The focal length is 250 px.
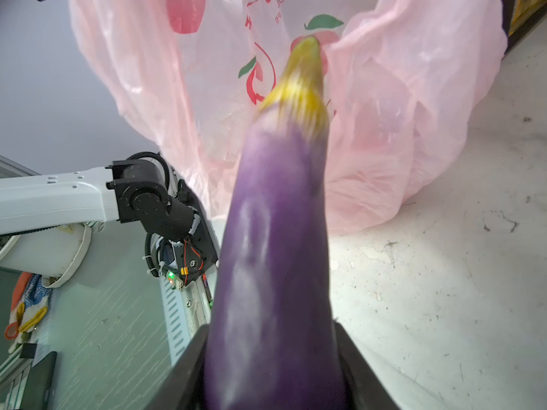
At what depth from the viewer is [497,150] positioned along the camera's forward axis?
25.1cm

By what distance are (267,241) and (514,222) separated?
0.266 m

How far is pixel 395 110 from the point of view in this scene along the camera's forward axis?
11.1 cm

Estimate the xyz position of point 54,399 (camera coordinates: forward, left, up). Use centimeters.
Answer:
(44.8, 39.1, -32.4)

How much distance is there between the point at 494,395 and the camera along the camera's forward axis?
188mm

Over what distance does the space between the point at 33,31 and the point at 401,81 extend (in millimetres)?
637

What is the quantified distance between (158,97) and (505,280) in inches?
11.17

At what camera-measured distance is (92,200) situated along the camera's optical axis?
31.8cm

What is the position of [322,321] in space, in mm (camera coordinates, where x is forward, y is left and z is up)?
(64, -12, -27)

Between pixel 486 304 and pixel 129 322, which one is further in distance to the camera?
pixel 129 322

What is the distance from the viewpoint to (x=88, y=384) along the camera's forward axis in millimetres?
418

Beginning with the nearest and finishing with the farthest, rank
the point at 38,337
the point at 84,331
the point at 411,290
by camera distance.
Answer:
the point at 411,290
the point at 84,331
the point at 38,337

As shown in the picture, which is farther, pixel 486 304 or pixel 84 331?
pixel 84 331

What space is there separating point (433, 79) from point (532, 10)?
0.323 metres

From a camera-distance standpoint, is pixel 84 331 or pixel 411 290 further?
pixel 84 331

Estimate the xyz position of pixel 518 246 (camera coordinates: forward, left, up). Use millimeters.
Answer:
(215, -206, -32)

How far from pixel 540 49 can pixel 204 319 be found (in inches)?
19.73

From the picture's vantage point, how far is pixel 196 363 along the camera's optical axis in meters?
0.074

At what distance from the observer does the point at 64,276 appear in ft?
1.960

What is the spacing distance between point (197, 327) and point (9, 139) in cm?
56.7

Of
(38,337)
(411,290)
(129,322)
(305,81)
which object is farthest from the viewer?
(38,337)

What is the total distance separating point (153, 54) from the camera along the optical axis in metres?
0.107

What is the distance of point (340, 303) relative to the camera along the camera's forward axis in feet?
0.879
